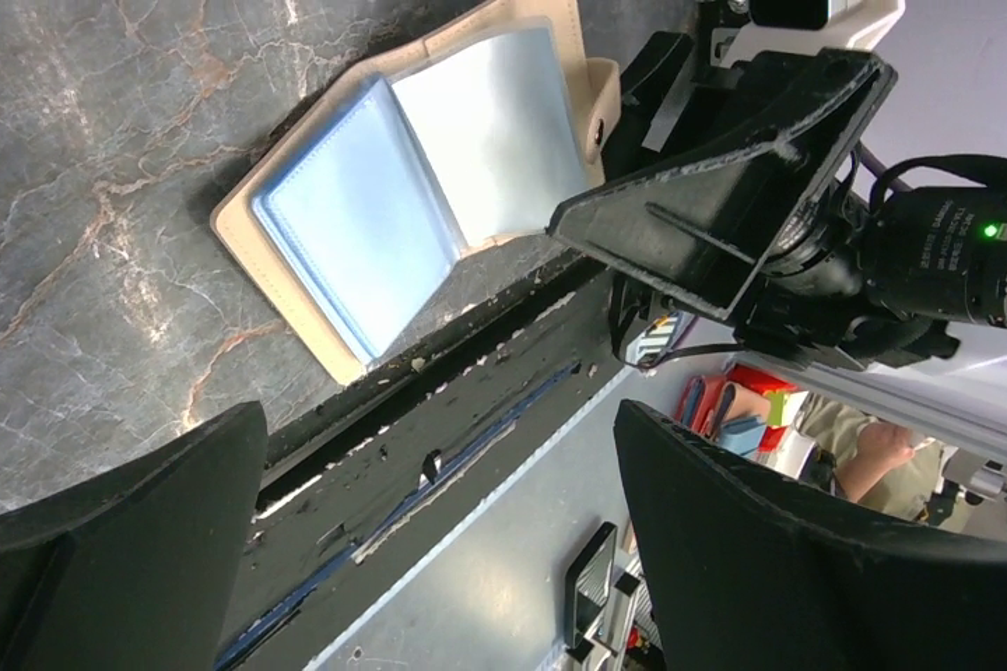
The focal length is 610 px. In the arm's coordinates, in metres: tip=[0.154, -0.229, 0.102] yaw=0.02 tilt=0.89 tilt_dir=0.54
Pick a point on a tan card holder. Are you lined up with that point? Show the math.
Tan card holder: at (592, 73)
Going straight down, the gripper lands at: (233, 300)
Error right in the picture ≈ 0.164 m
Error up in the picture ≈ 0.066 m
Picture right, in the arm's axes = (cos(yaw), sin(yaw)) = (cos(0.02), sin(0.02)) = (1.000, 0.020)
Picture up, in the arm's axes = (-sin(yaw), cos(yaw)) = (-0.020, 1.000)
Move = error right × picture right + error up × picture up = 0.164 × (1.000, 0.020) + 0.066 × (-0.020, 1.000) = (0.163, 0.069) m
New position = tip + move = (0.154, -0.229) + (0.163, 0.069) = (0.317, -0.160) m
Length of the move = √(0.163² + 0.069²) = 0.177 m
Lined up (within 0.02 m)? 0.177 ≥ 0.02, so no
